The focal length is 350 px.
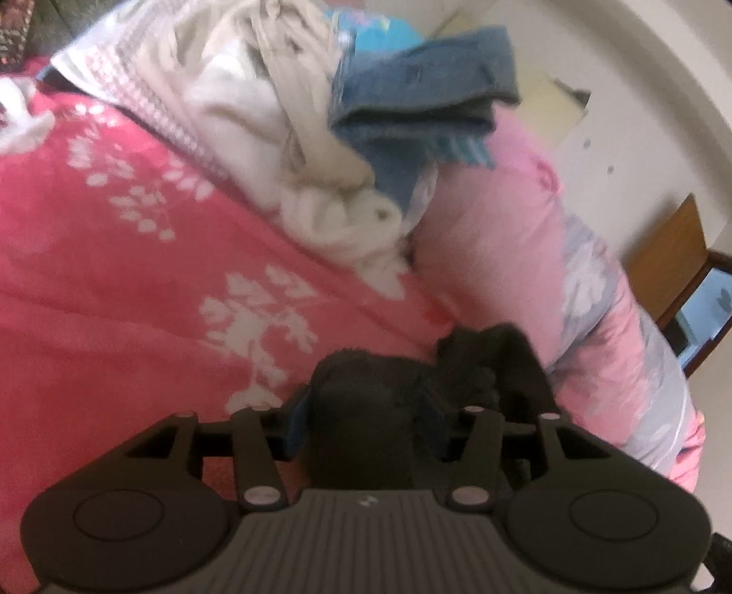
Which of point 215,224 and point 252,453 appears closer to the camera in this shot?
point 252,453

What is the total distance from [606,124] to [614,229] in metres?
0.821

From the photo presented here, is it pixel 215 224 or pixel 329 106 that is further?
pixel 329 106

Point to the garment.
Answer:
(364, 413)

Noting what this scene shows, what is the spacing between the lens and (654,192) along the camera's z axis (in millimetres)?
1916

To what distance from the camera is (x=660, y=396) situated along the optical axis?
1.626 ft

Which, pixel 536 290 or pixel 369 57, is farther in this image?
pixel 536 290

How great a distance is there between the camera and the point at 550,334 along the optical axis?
0.513 metres

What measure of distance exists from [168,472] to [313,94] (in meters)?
0.341

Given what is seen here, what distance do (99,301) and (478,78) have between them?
0.322 m

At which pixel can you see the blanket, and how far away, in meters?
[104, 271], 0.146 meters

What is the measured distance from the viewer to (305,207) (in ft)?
0.998

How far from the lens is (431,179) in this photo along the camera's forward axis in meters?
0.452

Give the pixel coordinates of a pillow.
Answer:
(496, 252)

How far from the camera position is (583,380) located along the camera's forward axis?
1.815 ft

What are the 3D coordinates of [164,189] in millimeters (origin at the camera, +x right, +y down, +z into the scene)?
(-166, -91, 245)

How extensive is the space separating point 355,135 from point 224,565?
13.07 inches

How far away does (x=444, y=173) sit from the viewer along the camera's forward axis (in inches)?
17.93

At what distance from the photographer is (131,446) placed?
69 millimetres

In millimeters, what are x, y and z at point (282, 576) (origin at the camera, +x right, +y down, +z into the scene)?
(-12, 41, 38)
